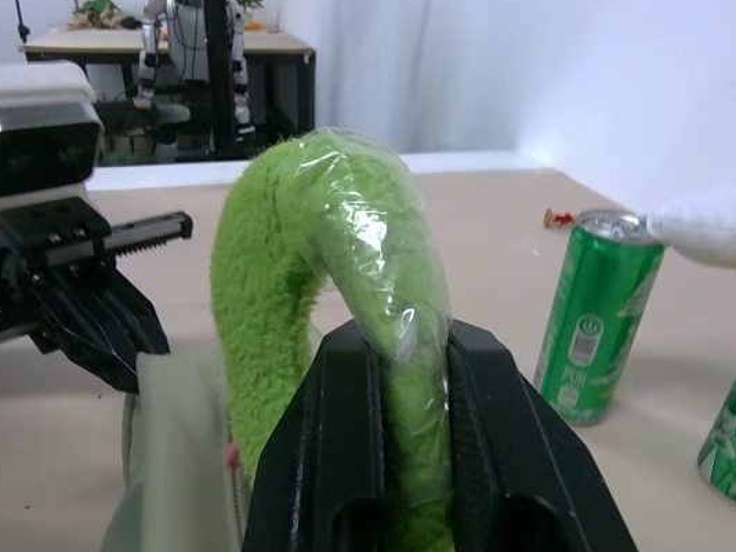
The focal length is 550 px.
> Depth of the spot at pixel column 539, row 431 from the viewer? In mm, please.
64 millimeters
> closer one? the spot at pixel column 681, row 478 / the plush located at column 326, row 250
the plush located at column 326, row 250
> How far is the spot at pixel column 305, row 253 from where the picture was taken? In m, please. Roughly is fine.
0.09 meters
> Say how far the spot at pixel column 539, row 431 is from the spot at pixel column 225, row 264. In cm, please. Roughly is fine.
6 centimeters
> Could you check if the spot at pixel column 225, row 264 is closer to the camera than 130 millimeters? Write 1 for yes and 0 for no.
1
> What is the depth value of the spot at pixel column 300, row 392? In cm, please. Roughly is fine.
7 centimeters
